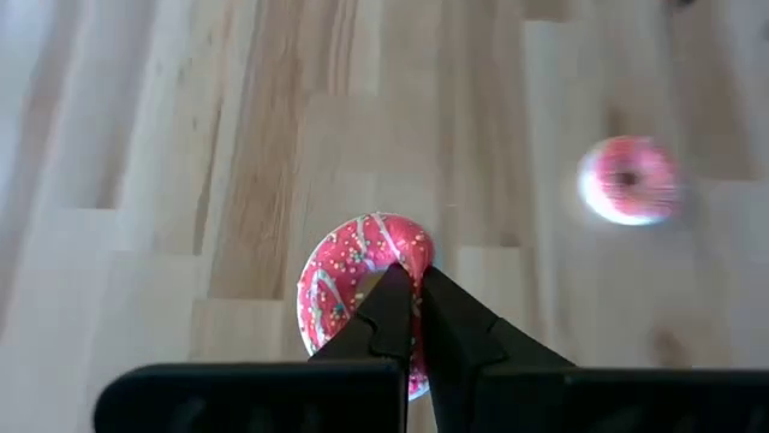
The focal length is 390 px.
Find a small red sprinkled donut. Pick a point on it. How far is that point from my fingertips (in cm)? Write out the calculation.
Where the fingertips would meet: at (423, 288), depth ≈ 11.0 cm
Small red sprinkled donut: at (629, 176), depth ≈ 20.3 cm
Ahead = object depth - fingertip depth = 20.3 - 11.0 = 9.3 cm
Right of the fingertips ≈ 11.7 cm
Down from the fingertips ≈ -4.2 cm
Distance = sqrt(ahead^2 + right^2 + down^2) = sqrt(9.3^2 + 11.7^2 + (-4.2)^2) = 15.5 cm
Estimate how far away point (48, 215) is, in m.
0.200
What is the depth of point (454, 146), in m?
0.221
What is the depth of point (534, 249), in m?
0.207
